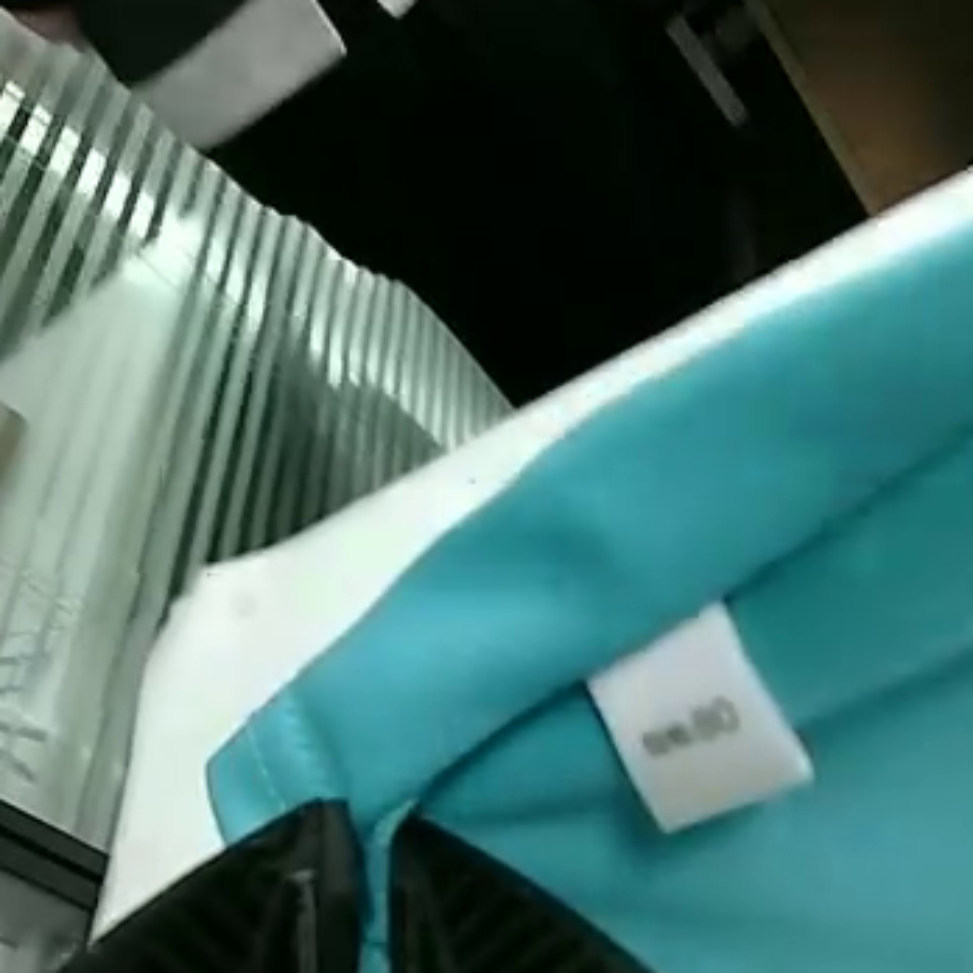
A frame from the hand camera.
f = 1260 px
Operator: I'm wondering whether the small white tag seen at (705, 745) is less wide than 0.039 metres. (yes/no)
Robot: yes
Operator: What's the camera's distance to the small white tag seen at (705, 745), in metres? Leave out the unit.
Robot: 0.134
